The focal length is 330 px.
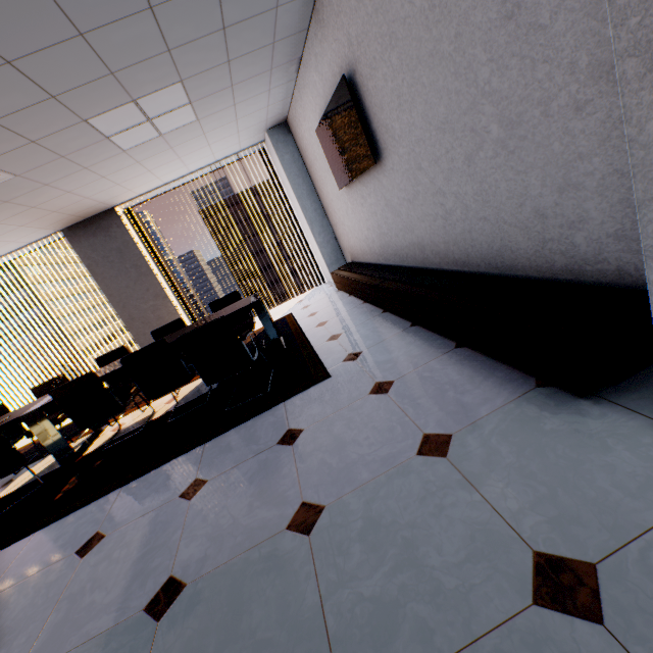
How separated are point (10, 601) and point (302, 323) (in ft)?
12.5

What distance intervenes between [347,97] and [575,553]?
3616 millimetres

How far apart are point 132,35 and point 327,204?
3.71m

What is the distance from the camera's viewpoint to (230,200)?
5797 cm

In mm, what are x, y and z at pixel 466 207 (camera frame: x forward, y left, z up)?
(2395, -1029, 872)

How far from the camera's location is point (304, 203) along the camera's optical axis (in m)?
6.07

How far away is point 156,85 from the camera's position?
309 cm

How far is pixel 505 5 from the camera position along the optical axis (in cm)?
150

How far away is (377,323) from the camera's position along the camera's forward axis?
364cm

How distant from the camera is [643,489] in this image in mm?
1119

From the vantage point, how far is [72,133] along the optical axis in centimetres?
322

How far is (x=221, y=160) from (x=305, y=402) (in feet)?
17.4

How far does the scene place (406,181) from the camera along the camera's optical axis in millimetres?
2990

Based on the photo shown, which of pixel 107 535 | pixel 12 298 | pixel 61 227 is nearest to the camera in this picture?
pixel 107 535

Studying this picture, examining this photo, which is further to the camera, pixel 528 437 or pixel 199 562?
pixel 199 562

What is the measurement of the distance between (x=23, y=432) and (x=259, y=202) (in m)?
59.9

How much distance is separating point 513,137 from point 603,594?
199 cm

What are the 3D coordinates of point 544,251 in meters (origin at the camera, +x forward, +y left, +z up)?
(1.94, -1.29, 0.45)

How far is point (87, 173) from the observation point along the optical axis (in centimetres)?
418

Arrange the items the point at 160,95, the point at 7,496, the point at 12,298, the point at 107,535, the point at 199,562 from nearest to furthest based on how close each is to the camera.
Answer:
the point at 199,562
the point at 107,535
the point at 160,95
the point at 7,496
the point at 12,298

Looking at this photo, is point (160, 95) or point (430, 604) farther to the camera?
point (160, 95)

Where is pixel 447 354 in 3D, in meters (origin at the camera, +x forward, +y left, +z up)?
(2.44, -0.90, -0.21)

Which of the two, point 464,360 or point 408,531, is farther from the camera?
point 464,360
